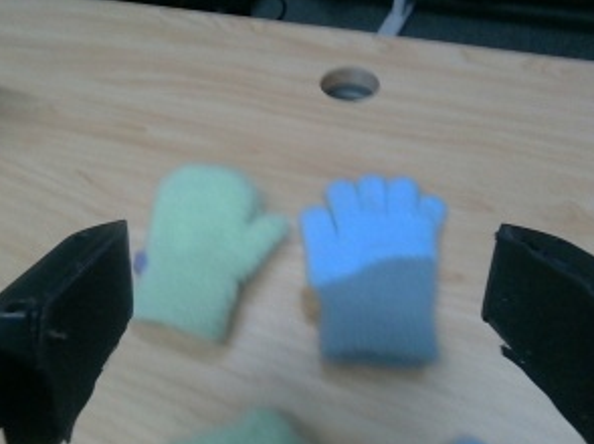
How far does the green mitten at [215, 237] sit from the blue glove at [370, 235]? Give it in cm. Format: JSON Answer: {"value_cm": 9.2}
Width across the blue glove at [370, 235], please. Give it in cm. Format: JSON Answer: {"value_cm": 7.0}
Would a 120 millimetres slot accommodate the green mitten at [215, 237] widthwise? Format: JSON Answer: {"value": true}
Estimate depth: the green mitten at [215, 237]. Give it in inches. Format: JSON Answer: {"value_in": 10.1}
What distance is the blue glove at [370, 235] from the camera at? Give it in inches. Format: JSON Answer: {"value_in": 10.2}
